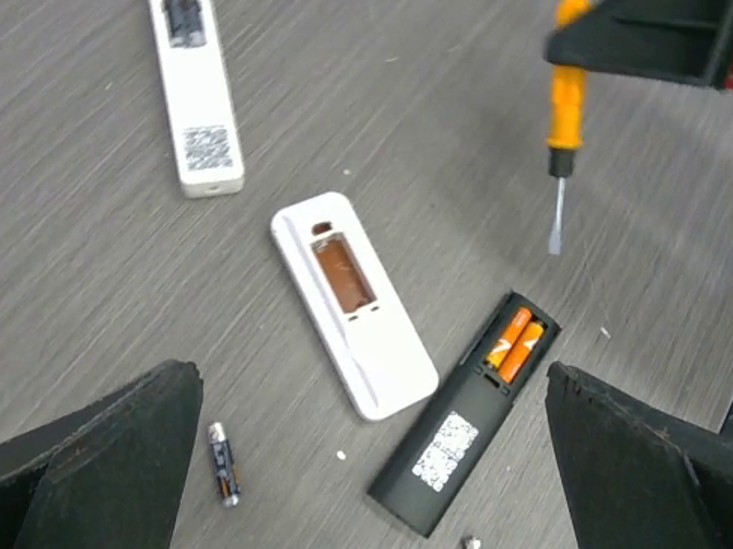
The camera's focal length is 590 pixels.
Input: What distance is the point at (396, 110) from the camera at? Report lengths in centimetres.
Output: About 39.8 centimetres
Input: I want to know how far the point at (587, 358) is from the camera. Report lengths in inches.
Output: About 14.2 inches
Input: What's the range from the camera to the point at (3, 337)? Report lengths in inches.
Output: About 12.1 inches
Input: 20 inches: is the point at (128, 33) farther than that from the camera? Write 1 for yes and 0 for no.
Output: 0
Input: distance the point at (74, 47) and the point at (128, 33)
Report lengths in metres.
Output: About 0.033 metres
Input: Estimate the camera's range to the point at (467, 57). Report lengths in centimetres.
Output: About 42.4 centimetres
